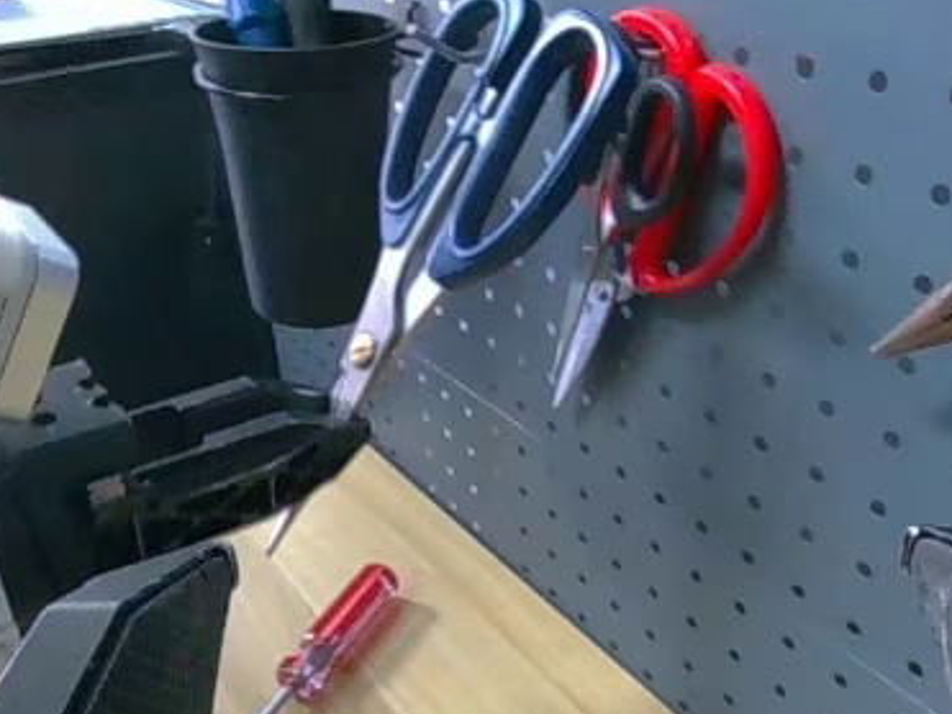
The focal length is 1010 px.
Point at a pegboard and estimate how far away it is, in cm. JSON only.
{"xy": [930, 21], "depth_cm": 24.3}
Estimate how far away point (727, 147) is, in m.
0.304
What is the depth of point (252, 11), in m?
0.389
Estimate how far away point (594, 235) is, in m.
0.360
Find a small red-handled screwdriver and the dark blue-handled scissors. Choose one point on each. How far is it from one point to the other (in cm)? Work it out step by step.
Small red-handled screwdriver: at (350, 625), depth ≈ 47.6 cm
Dark blue-handled scissors: at (440, 250), depth ≈ 29.8 cm
Difference in the image plane ≈ 14.4 cm
Depth difference = 47.6 - 29.8 = 17.8 cm
Distance = √(difference in the image plane² + depth difference²) = √(14.4² + 17.8²) = 22.9 cm
